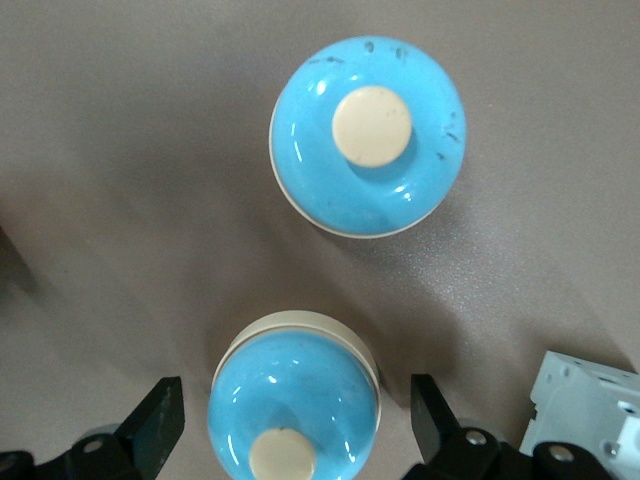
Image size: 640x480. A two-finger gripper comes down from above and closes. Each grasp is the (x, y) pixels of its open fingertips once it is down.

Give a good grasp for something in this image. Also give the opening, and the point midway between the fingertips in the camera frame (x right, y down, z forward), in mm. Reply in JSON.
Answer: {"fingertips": [[250, 100], [476, 193]], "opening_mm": 80, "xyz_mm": [13, -31, 126]}

